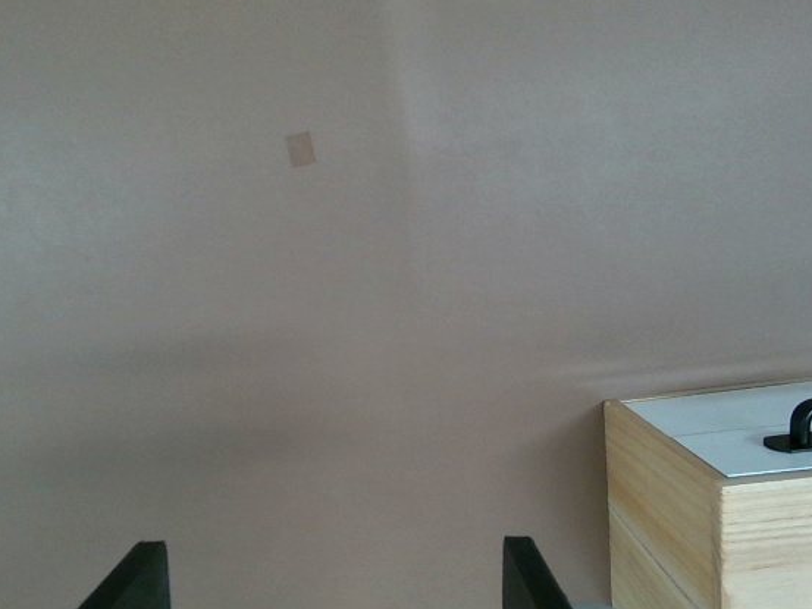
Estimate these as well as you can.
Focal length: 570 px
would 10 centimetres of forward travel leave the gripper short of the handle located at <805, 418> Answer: yes
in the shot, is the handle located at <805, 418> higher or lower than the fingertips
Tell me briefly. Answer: In the shot, the handle located at <805, 418> appears higher than the fingertips.
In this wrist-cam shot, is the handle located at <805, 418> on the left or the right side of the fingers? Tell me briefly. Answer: Looks like right.
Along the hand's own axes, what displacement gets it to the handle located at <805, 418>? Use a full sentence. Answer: The gripper should go 33.5 centimetres right, 2.4 centimetres down and 26.1 centimetres forward.
